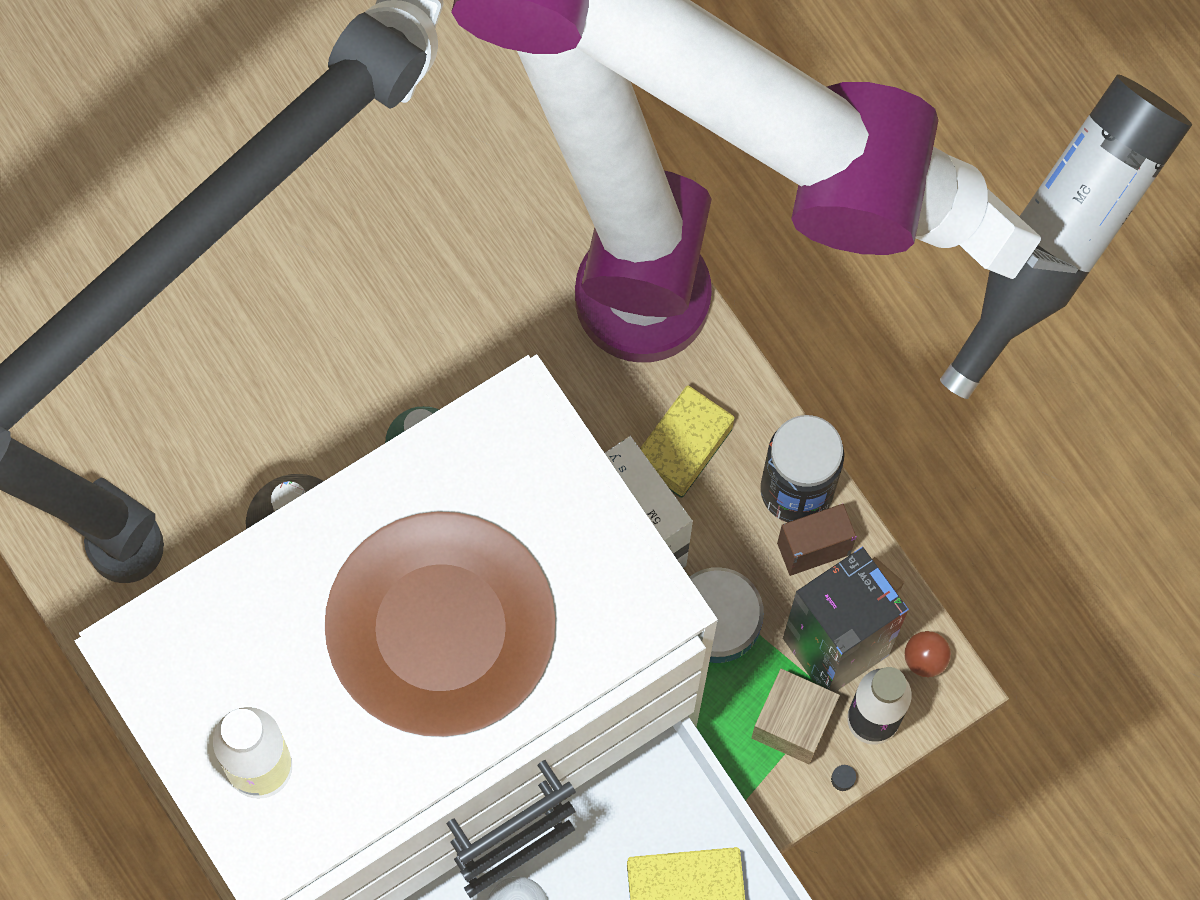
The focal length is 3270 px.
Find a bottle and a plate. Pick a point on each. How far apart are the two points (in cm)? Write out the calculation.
Bottle: pixel (1074, 218), depth ≈ 273.6 cm
Plate: pixel (439, 624), depth ≈ 257.1 cm
Offset across the image ≈ 62.0 cm
Depth offset = 273.6 - 257.1 = 16.5 cm
Distance = √(offset across the image² + depth offset²) = √(62.0² + 16.5²) = 64.2 cm
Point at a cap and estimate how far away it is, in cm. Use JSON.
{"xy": [843, 777], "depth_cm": 299.6}
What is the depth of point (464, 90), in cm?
319.8
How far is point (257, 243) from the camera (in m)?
3.151
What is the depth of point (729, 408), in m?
3.110
